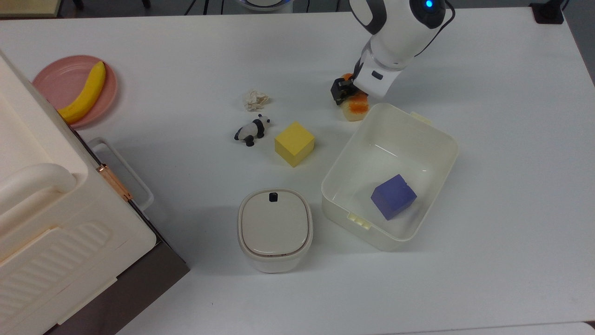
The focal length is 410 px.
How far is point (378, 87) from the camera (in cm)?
77.3
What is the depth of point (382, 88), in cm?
77.4
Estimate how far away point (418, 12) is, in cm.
64.9
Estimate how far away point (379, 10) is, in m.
0.693
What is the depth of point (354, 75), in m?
0.865
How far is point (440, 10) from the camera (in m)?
0.662
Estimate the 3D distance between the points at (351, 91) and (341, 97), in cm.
2.9
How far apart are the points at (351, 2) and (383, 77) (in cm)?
14.5
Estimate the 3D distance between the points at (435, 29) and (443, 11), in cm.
3.0
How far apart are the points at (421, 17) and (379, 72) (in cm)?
15.3
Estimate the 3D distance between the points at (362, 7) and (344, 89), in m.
0.205
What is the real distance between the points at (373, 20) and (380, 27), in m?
0.019
